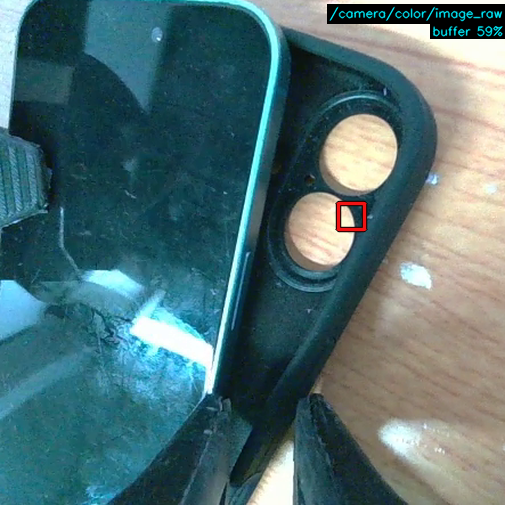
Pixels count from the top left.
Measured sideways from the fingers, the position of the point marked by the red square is 17 millimeters to the right.
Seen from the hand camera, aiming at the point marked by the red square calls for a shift up.
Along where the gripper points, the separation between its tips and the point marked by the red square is 16 millimeters.
